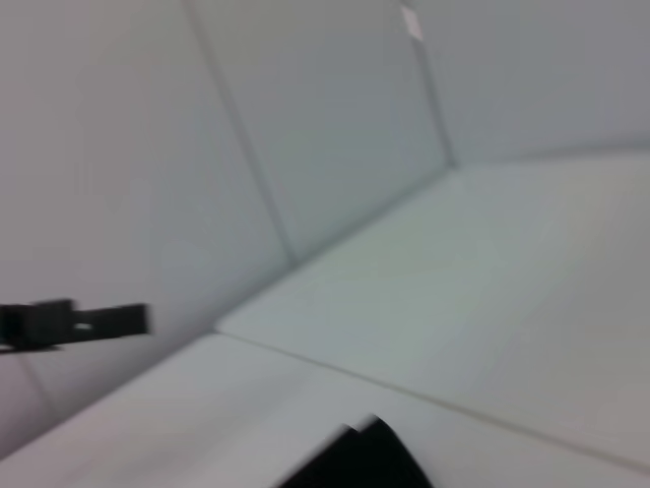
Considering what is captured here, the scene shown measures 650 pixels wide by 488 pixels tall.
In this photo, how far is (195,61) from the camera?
0.84 m

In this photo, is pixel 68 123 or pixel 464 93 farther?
pixel 464 93

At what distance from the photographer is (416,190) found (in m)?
1.12

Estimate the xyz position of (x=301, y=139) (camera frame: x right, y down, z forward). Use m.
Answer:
(-0.047, -0.165, 0.960)

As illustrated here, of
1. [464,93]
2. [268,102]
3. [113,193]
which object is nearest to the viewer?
[113,193]

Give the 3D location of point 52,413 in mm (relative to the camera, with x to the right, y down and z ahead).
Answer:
(-342, 206, 763)

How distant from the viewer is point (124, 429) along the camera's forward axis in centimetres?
67.1

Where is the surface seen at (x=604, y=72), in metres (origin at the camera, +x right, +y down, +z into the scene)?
(0.394, -0.249, 0.896)

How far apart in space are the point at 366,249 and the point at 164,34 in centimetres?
41.1

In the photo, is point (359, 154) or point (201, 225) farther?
point (359, 154)

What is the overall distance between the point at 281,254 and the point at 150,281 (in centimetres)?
21.3

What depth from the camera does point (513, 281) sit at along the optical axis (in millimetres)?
685

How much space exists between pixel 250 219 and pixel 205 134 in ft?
0.46

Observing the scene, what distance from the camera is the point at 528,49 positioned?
37.60 inches

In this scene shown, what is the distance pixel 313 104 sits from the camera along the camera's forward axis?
0.97 m

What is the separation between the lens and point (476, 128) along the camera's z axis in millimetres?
1091

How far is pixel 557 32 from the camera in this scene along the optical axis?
2.992 feet

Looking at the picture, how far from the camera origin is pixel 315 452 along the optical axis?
0.51 m

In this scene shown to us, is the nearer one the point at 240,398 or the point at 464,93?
the point at 240,398

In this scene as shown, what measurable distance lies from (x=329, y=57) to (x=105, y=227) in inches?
17.34

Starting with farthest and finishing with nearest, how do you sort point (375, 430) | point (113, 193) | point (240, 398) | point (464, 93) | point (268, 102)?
1. point (464, 93)
2. point (268, 102)
3. point (113, 193)
4. point (240, 398)
5. point (375, 430)

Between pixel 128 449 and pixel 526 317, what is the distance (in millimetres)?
421

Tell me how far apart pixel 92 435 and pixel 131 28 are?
0.49m
